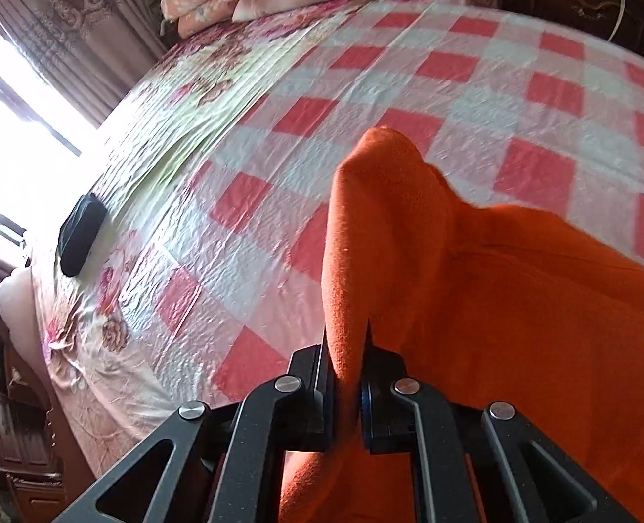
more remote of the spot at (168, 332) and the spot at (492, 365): spot at (168, 332)
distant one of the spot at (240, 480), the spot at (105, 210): spot at (105, 210)
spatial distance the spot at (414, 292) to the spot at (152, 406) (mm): 463
